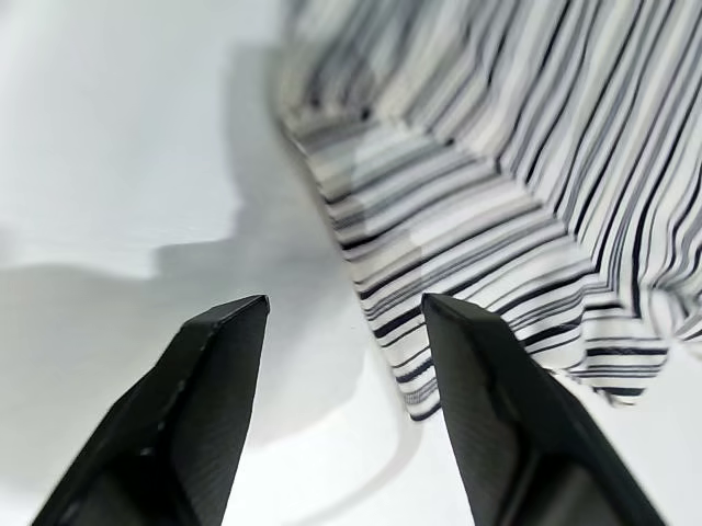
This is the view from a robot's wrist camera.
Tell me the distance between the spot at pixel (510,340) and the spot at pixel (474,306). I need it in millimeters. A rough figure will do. 17 millimetres
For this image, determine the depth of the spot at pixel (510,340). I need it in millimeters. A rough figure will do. 68 millimetres
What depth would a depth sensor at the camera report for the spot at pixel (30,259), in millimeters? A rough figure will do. 99 millimetres
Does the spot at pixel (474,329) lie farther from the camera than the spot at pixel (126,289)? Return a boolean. False
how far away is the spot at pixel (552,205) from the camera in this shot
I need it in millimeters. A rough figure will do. 151 millimetres
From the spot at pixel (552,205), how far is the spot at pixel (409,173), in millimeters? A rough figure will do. 74 millimetres
